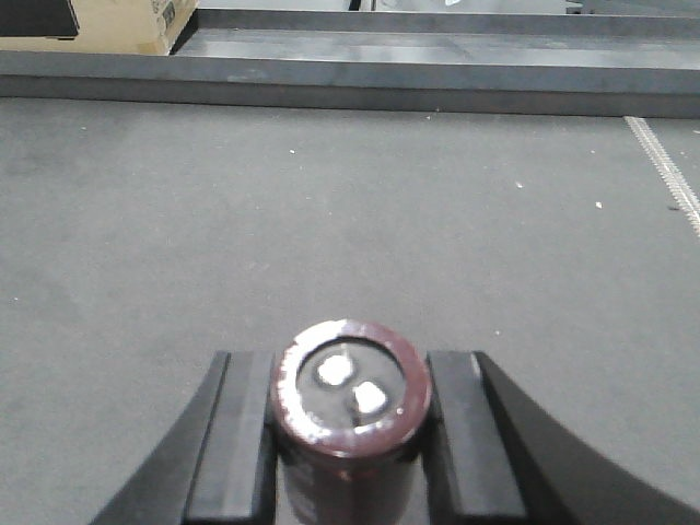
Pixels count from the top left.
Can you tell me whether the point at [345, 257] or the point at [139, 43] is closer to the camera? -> The point at [345, 257]
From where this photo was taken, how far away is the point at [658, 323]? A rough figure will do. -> 53 cm
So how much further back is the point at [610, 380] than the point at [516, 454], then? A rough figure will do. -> 41 cm
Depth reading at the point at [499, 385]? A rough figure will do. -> 10 cm
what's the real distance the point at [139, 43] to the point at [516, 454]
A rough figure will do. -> 85 cm
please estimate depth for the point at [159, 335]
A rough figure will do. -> 52 cm
